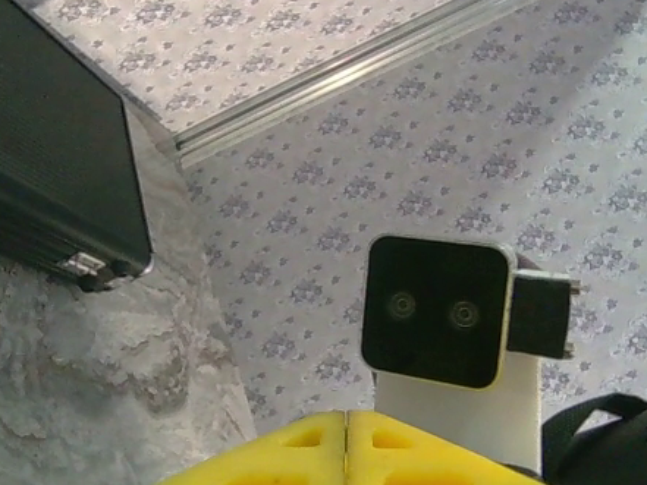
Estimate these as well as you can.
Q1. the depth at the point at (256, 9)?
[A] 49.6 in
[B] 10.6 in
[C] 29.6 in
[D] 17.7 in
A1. [C] 29.6 in

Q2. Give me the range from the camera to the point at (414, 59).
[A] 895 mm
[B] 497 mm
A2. [A] 895 mm

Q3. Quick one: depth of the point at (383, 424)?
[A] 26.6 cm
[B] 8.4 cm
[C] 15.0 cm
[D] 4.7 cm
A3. [B] 8.4 cm

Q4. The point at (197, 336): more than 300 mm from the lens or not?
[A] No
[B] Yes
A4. [B] Yes

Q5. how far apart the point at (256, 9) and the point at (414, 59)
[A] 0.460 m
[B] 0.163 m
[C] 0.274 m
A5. [C] 0.274 m

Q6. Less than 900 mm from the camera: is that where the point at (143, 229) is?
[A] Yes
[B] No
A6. [A] Yes

